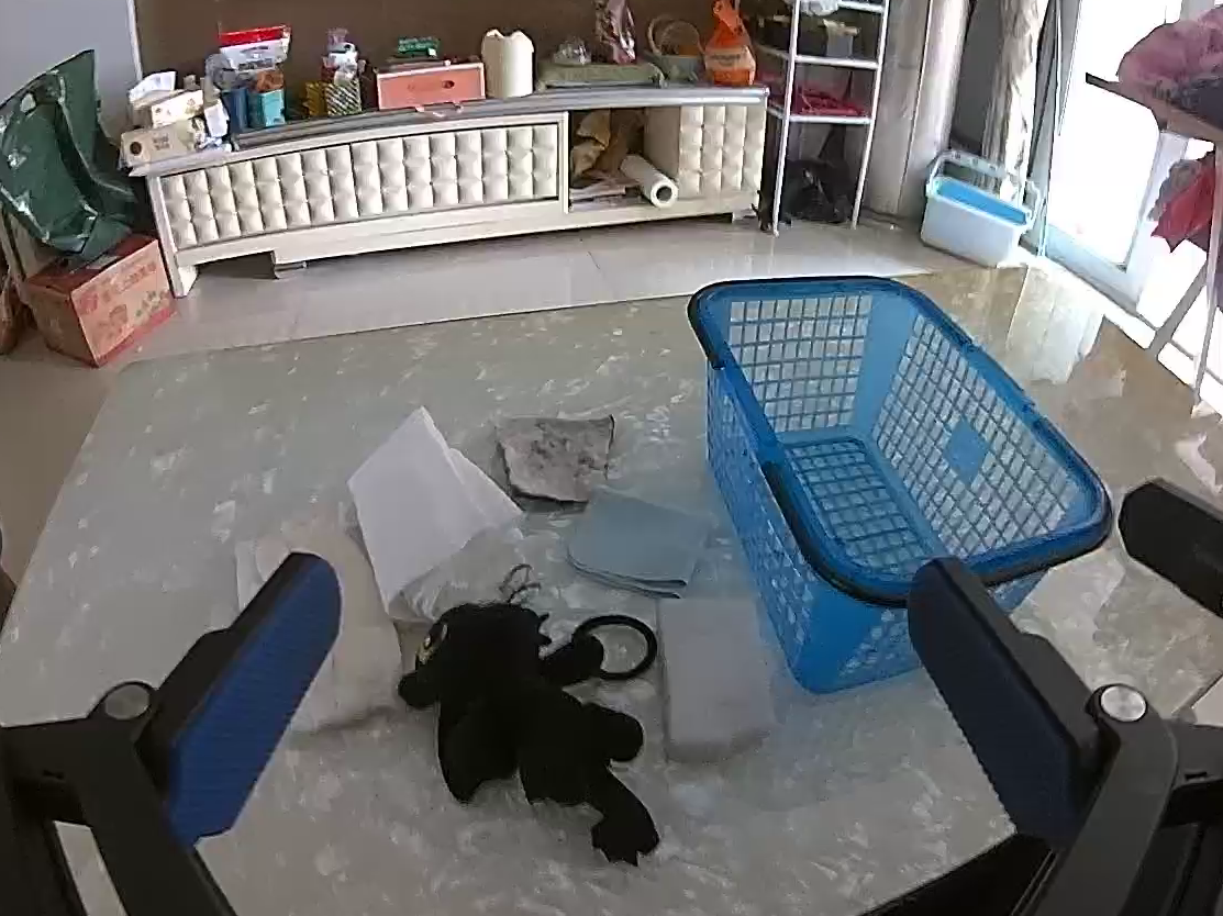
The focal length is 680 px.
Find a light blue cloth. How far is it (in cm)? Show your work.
Pixel: (637, 553)
Endpoints: (569, 526), (700, 563)
Span in the image = sqrt((700 - 569)^2 + (563 - 526)^2) = 136 px
Physical span: about 8.6 cm
Distance from the camera = focal length * physical span / span in the image = 680 * 8.6 / 136 = 43.0 cm
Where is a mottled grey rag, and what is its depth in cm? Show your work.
Pixel: (560, 459)
Endpoints: (495, 460), (609, 460)
Span in the image = 609 - 495 = 114 px
Physical span: about 8.1 cm
Distance from the camera = focal length * physical span / span in the image = 680 * 8.1 / 114 = 48.3 cm
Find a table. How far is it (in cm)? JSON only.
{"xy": [412, 887], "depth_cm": 22.7}
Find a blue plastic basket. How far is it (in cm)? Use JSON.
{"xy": [896, 481], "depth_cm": 45.2}
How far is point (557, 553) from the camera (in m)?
0.409
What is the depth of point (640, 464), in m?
0.482
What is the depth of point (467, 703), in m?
0.287
